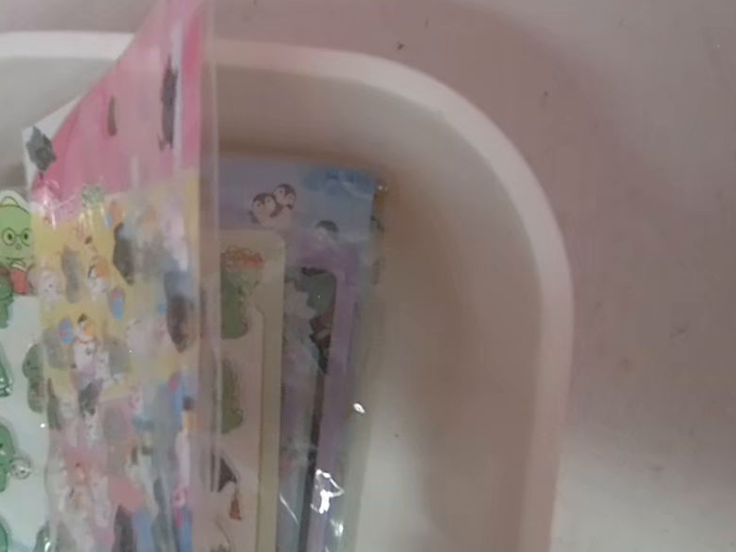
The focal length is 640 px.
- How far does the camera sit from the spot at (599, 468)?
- 20.3 centimeters.
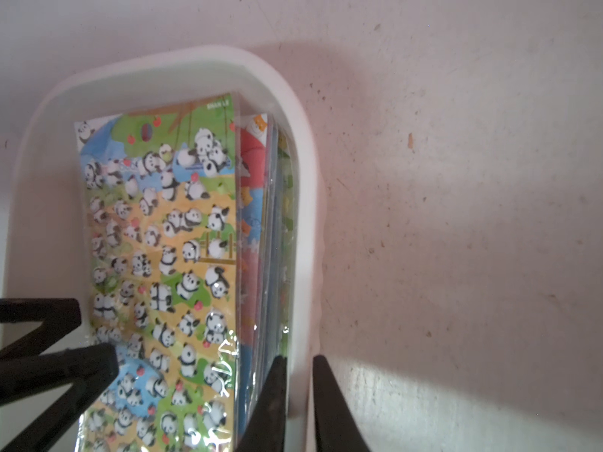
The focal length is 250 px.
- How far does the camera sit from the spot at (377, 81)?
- 13.7 centimeters.
